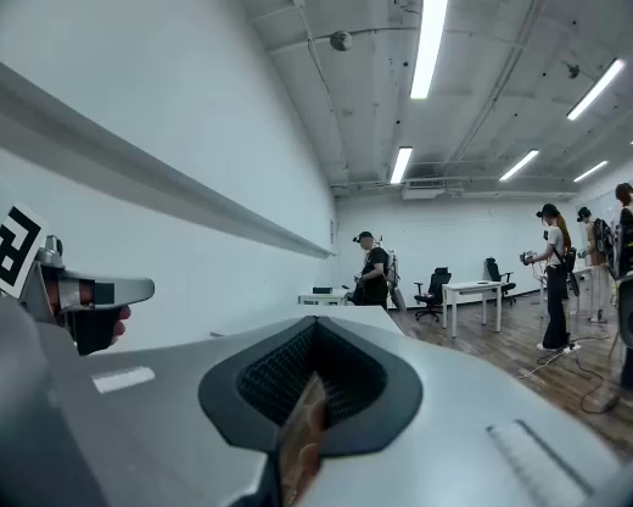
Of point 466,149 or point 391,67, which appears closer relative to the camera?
point 391,67

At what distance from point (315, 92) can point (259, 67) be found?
88.3 cm

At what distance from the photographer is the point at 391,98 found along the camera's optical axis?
1.83 meters

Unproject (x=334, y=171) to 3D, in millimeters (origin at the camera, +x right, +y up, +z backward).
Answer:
(367, 1712, -3577)

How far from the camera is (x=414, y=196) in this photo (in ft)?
13.04

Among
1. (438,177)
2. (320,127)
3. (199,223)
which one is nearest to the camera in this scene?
(199,223)

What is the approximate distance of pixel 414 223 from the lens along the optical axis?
13.444 ft

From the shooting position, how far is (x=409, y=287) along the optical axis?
4016 millimetres

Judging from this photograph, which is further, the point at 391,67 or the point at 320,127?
the point at 320,127

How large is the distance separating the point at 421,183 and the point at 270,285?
386.8 centimetres

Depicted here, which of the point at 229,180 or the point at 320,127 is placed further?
the point at 320,127

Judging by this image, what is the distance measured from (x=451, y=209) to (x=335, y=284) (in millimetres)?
3470

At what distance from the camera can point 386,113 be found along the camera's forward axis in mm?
2114

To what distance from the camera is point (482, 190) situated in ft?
11.37

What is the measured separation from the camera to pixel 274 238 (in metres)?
1.77

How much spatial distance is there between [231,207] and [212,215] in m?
0.14

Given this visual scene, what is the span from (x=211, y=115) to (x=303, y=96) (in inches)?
66.95

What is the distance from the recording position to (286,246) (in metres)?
2.03

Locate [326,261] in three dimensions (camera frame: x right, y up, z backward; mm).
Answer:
(215, -169, -3840)

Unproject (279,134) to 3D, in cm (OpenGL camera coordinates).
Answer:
(-37.5, 116.1, -157.1)

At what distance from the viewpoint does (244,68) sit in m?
0.94

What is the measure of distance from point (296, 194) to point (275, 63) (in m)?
1.51

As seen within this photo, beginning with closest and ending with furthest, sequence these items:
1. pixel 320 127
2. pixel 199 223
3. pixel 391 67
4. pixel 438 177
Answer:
pixel 199 223, pixel 391 67, pixel 320 127, pixel 438 177
